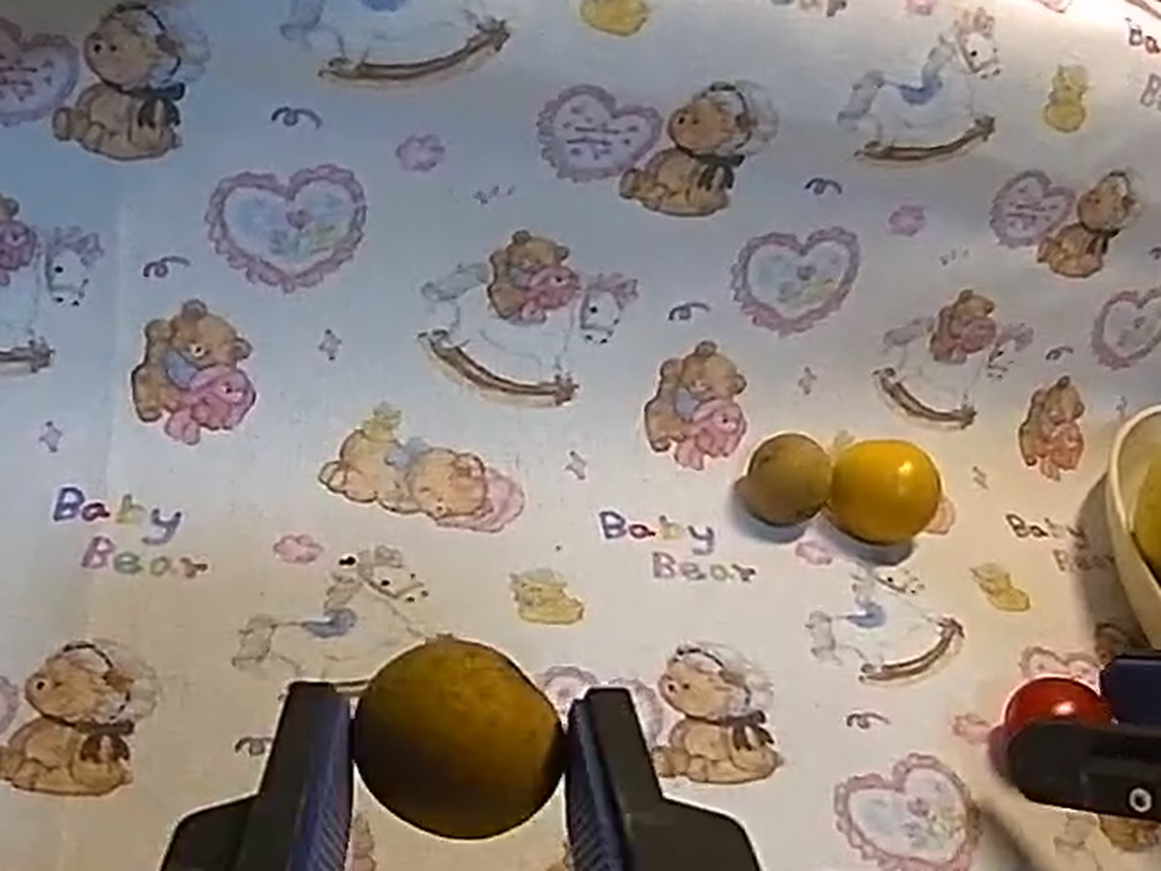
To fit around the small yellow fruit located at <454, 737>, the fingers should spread 0.9 inches.
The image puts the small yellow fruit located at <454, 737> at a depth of 4.6 inches.
